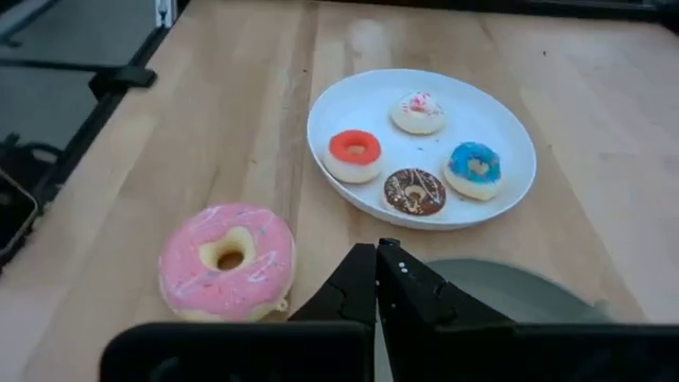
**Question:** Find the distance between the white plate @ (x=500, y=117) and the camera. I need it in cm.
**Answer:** Depth: 31.9 cm.

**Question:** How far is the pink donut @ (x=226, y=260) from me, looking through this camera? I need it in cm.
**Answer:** Maybe 21.6 cm.

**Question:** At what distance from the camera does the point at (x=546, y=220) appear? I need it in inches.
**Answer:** That's 10.5 in.

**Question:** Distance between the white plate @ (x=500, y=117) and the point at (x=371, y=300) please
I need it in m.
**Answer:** 0.304 m or so.

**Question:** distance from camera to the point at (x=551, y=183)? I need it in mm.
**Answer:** Depth: 295 mm.

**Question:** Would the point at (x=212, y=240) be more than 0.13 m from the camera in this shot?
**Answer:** Yes.

